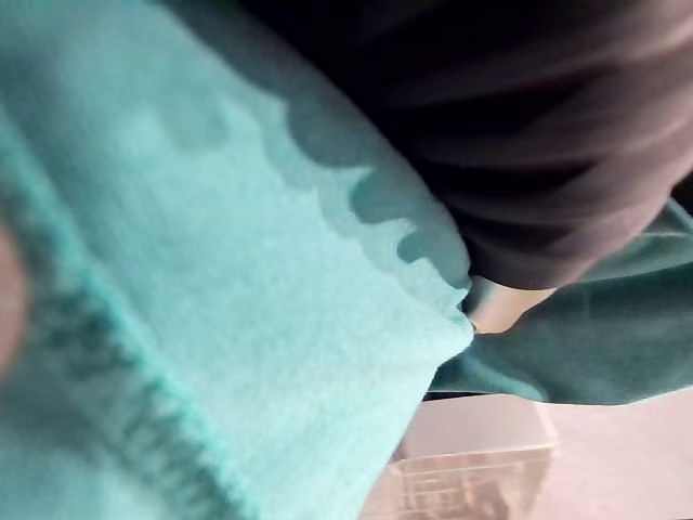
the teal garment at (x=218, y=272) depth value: 54mm.
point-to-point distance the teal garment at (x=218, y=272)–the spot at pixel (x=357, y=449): 53mm.
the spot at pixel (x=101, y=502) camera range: 66mm.
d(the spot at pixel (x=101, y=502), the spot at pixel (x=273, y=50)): 96mm.
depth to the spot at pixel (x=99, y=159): 61mm.
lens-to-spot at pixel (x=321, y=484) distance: 77mm.
